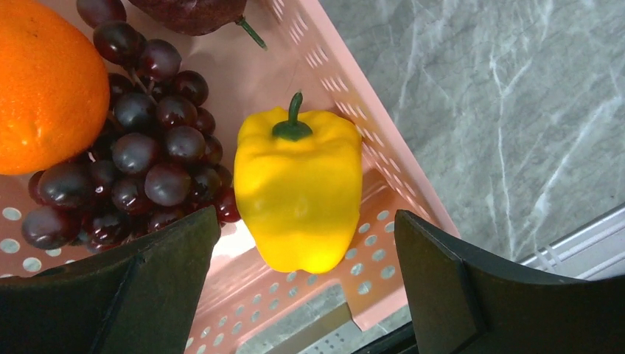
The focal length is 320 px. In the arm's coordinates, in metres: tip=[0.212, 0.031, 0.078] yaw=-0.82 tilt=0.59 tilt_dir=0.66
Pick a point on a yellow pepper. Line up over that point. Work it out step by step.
Yellow pepper: at (298, 188)
Spot straight below the gripper: (305, 211)
Error right in the image ~ -0.002 m
Error up in the image ~ 0.011 m
Image right, in the arm's axes = (cos(yaw), sin(yaw)) = (cos(-0.82), sin(-0.82)) = (0.682, -0.731)
Image up, in the arm's axes = (-sin(yaw), cos(yaw)) = (0.731, 0.682)
Move = error right * image right + error up * image up = -0.002 * (0.682, -0.731) + 0.011 * (0.731, 0.682) = (0.007, 0.009) m
Target = tip + move = (0.212, 0.031) + (0.007, 0.009) = (0.219, 0.040) m
Distance to move = sqrt(0.007**2 + 0.009**2) = 0.011 m
Lined up already (within 0.02 m)? 0.011 < 0.02, so yes
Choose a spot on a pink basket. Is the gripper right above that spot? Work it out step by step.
Pink basket: at (368, 96)
Spot straight below the gripper: (305, 211)
Error right in the image ~ 0.025 m
Error up in the image ~ 0.053 m
Image right, in the arm's axes = (cos(yaw), sin(yaw)) = (cos(-0.82), sin(-0.82)) = (0.682, -0.731)
Image up, in the arm's axes = (-sin(yaw), cos(yaw)) = (0.731, 0.682)
Move = error right * image right + error up * image up = 0.025 * (0.682, -0.731) + 0.053 * (0.731, 0.682) = (0.056, 0.018) m
Target = tip + move = (0.212, 0.031) + (0.056, 0.018) = (0.268, 0.049) m
Distance to move = sqrt(0.056**2 + 0.018**2) = 0.059 m
Lined up (within 0.02 m)? 0.059 >= 0.02, so no
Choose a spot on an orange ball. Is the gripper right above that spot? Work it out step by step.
Orange ball: at (44, 85)
Spot straight below the gripper: (305, 211)
Error right in the image ~ -0.098 m
Error up in the image ~ 0.059 m
Image right, in the arm's axes = (cos(yaw), sin(yaw)) = (cos(-0.82), sin(-0.82)) = (0.682, -0.731)
Image up, in the arm's axes = (-sin(yaw), cos(yaw)) = (0.731, 0.682)
Move = error right * image right + error up * image up = -0.098 * (0.682, -0.731) + 0.059 * (0.731, 0.682) = (-0.024, 0.112) m
Target = tip + move = (0.212, 0.031) + (-0.024, 0.112) = (0.188, 0.143) m
Distance to move = sqrt((-0.024)**2 + 0.112**2) = 0.115 m
Lined up (within 0.02 m)? 0.115 >= 0.02, so no
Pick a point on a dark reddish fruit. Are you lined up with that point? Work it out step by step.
Dark reddish fruit: at (191, 15)
Spot straight below the gripper: (305, 211)
Error right in the image ~ -0.051 m
Error up in the image ~ 0.089 m
Image right, in the arm's axes = (cos(yaw), sin(yaw)) = (cos(-0.82), sin(-0.82)) = (0.682, -0.731)
Image up, in the arm's axes = (-sin(yaw), cos(yaw)) = (0.731, 0.682)
Move = error right * image right + error up * image up = -0.051 * (0.682, -0.731) + 0.089 * (0.731, 0.682) = (0.030, 0.098) m
Target = tip + move = (0.212, 0.031) + (0.030, 0.098) = (0.242, 0.129) m
Distance to move = sqrt(0.030**2 + 0.098**2) = 0.102 m
Lined up (within 0.02 m)? 0.102 >= 0.02, so no
